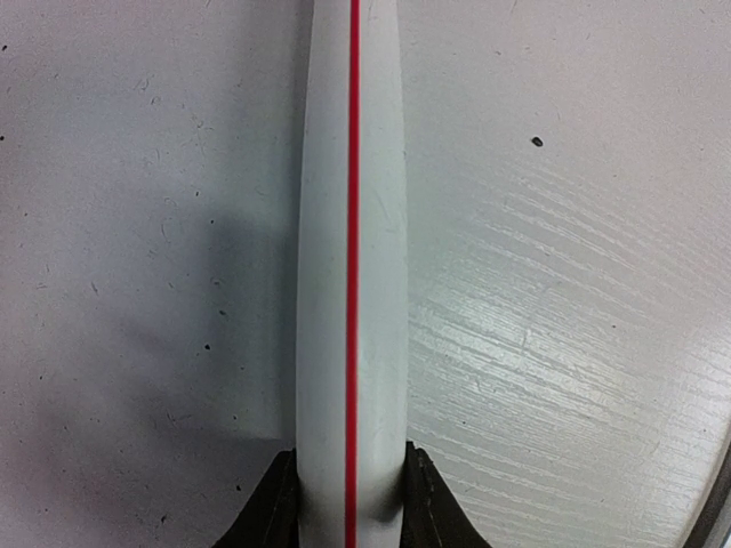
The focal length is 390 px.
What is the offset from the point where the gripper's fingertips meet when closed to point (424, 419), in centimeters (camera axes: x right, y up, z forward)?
(1.8, 1.1, 0.3)

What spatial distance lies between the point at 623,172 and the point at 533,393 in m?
0.077

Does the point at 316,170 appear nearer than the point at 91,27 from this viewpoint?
Yes

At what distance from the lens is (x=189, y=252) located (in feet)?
0.342

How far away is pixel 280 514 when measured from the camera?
0.210ft

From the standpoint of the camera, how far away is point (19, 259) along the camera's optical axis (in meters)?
0.106

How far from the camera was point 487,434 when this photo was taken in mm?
96

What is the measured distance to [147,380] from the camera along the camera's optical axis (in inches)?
3.92

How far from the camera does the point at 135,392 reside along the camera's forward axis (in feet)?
0.325

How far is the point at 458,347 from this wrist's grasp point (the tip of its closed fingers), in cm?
4.1

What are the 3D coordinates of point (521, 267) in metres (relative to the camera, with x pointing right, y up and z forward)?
(0.046, 0.000, 0.102)

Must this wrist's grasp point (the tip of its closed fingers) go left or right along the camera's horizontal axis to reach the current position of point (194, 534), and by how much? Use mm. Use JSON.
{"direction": "left", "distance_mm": 50}

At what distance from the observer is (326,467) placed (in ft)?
0.255

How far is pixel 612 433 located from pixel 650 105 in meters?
0.117

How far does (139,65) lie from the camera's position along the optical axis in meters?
0.114

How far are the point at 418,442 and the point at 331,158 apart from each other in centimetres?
7.7

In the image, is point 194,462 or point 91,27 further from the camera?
point 91,27

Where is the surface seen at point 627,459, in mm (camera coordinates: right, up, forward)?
(86, -61, 92)

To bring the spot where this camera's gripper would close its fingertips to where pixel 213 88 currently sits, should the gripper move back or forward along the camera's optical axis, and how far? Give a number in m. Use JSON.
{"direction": "forward", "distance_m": 0.018}

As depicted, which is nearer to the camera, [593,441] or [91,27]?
[593,441]

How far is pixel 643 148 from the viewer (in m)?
0.106

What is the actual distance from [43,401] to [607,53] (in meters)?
0.240

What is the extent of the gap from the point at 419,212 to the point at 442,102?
37 millimetres

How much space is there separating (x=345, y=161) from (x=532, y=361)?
0.073 metres

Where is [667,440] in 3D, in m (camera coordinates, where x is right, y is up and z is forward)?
(0.105, -0.058, 0.092)
